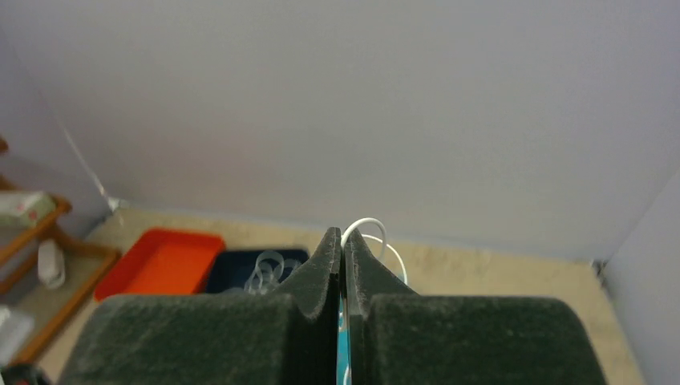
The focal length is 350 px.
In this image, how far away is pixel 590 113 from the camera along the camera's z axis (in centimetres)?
53.0

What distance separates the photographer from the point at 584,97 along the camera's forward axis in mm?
516

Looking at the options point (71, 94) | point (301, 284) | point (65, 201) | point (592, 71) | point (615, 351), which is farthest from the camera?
point (71, 94)

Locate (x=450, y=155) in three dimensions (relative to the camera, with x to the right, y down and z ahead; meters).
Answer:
(0.185, -0.077, 0.623)

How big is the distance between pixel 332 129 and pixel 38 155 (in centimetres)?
63.7

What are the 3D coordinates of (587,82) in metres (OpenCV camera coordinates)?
(0.352, -0.169, 0.503)

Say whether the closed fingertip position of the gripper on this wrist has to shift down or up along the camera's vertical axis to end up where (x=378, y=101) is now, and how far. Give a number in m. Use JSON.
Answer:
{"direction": "up", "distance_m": 0.177}

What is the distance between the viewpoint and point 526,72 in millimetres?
509

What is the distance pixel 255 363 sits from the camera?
30 mm

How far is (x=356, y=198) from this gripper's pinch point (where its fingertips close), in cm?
58.3

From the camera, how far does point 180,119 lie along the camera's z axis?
2.256ft

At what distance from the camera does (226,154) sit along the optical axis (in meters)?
0.72

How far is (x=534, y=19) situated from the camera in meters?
0.47

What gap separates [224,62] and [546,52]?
50.3 cm

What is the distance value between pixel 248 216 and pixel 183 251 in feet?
0.53

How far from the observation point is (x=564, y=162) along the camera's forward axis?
0.59 m

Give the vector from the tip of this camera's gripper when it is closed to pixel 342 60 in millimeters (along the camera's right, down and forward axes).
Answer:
(-4, -233, 400)

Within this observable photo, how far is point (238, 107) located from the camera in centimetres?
64.4

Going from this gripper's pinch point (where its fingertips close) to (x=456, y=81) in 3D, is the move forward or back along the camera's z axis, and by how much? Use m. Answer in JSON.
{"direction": "forward", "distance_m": 0.387}

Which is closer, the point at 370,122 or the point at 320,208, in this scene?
the point at 370,122

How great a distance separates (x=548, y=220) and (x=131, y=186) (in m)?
0.94

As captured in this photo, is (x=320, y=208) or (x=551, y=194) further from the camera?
(x=320, y=208)

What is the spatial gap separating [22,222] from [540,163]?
90.7 cm

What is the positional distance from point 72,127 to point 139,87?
241 mm

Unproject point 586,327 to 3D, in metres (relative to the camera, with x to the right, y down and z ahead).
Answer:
(0.419, 0.226, 0.602)

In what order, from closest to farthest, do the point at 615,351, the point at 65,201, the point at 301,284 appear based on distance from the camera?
1. the point at 301,284
2. the point at 615,351
3. the point at 65,201

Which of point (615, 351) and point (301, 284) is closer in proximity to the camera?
point (301, 284)
